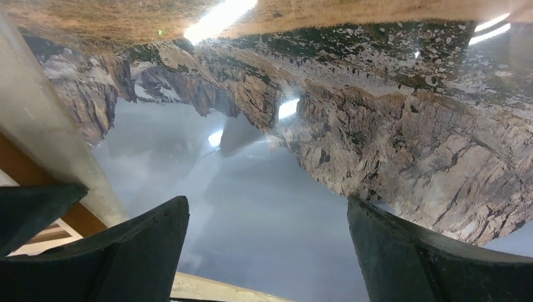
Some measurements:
The lateral shift required before the jaws line up with the wooden strip at (19, 167) is 20.9 centimetres left.
Only counting the approach direction, the wooden strip at (19, 167) is forward of the fingertip plane by 6.5 centimetres.
